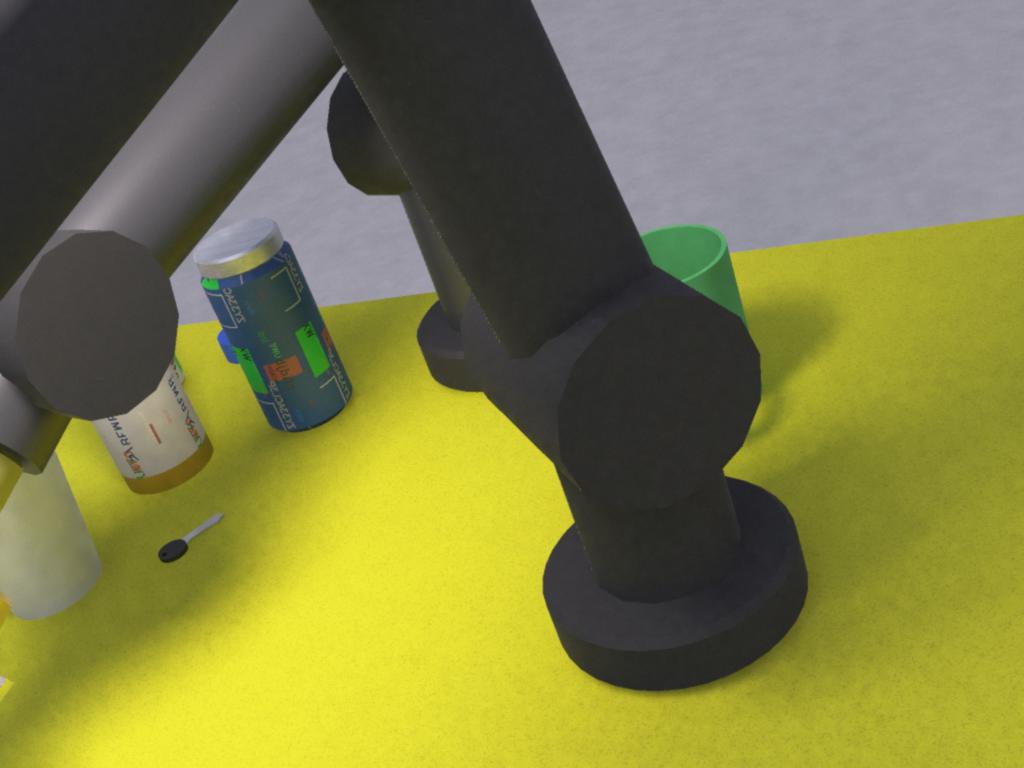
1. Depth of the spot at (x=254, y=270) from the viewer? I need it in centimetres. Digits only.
91.1
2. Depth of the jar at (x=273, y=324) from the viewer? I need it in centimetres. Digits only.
92.7
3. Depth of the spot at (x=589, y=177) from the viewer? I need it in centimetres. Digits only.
55.5
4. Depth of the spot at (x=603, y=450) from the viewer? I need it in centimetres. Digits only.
58.1
